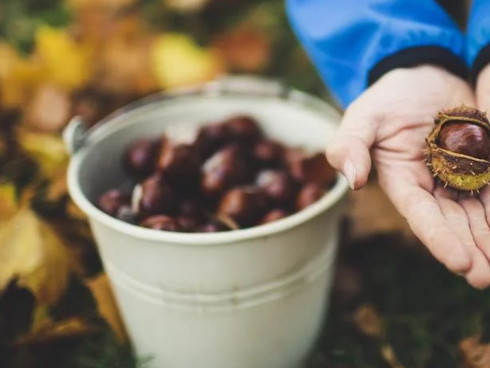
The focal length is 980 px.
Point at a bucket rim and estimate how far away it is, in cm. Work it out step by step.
Location: (204, 238)
Edge pixels: (66, 185), (338, 173)
Apparent size = sqrt((338 - 66)^2 + (185 - 173)^2) = 272 px
True size: about 19.9 cm
Distance = focal length * true size / apparent size = 980 * 19.9 / 272 = 71.7 cm
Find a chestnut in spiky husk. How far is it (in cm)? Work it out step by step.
Location: (461, 149)
Edge pixels: (457, 107), (466, 190)
Apparent size = sqrt((466 - 457)^2 + (190 - 107)^2) = 83 px
True size: about 5.9 cm
Distance = focal length * true size / apparent size = 980 * 5.9 / 83 = 69.7 cm
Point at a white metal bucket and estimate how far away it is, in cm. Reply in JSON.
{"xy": [216, 276], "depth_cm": 70.3}
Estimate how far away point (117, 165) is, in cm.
82.9
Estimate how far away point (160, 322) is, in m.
0.732
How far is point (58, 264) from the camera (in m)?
0.784
